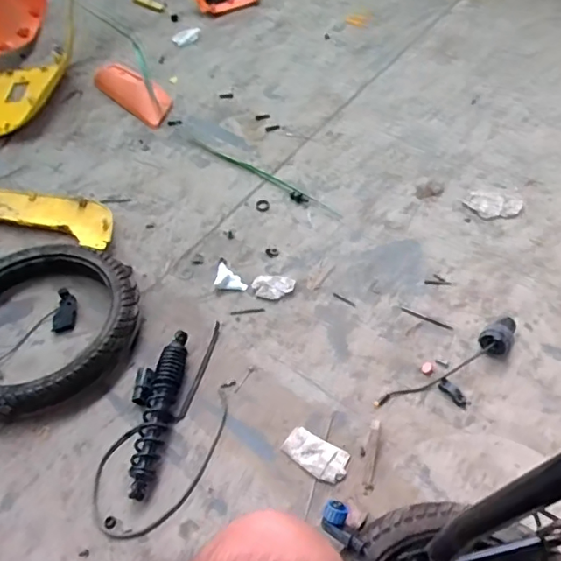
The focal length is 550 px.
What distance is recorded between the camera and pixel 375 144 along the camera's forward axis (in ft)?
4.230

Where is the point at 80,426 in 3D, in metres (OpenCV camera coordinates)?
(-0.318, 0.232, 0.862)

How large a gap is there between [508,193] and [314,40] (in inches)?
30.33

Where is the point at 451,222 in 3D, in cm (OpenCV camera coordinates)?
(34.9, -11.7, 112.2)

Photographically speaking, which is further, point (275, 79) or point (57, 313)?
point (275, 79)

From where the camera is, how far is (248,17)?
168.8 cm

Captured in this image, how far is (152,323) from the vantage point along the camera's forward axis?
0.968 m

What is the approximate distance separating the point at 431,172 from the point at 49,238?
820 millimetres

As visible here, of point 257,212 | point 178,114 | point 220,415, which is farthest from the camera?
point 178,114

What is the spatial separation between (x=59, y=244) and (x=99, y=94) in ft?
1.760

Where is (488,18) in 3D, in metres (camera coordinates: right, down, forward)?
(0.590, -0.739, 1.574)

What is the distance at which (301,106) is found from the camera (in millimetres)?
1404

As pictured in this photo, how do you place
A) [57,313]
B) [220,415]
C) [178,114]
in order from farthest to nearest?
[178,114] → [57,313] → [220,415]

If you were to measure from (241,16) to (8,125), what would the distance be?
789mm

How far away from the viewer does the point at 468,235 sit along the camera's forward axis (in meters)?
1.094

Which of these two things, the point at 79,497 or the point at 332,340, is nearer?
the point at 79,497

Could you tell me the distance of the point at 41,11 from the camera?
5.630 ft

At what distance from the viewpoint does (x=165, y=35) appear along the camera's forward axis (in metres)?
1.640

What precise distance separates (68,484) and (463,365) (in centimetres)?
65.0

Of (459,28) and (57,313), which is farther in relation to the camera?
(459,28)

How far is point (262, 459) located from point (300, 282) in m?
0.351

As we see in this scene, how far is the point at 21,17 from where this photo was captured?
1626mm

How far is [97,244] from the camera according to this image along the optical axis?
107.3 cm
